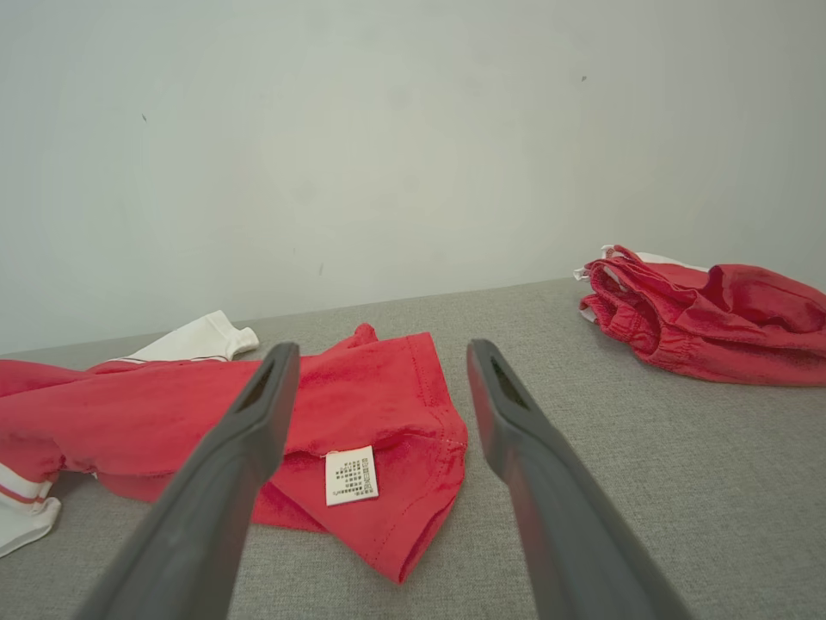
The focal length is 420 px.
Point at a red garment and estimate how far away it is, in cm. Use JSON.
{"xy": [728, 324], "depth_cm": 27.1}
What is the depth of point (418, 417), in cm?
24.8
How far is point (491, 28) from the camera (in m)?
0.506
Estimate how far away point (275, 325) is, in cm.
46.8
